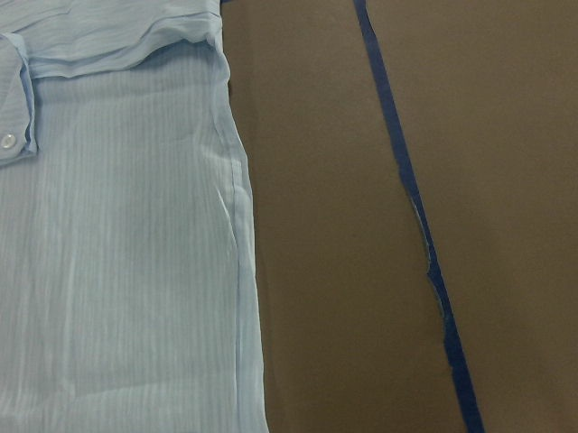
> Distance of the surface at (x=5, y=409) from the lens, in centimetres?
It's 26.9 cm away.
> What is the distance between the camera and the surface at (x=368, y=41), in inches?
Estimated at 12.4 in.
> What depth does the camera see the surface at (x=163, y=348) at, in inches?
About 10.5 in.
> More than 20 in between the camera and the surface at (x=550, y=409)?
No
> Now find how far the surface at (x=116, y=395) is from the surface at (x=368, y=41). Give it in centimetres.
30.2 cm or so.
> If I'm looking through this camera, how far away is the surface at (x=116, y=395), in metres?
0.263 m or so.
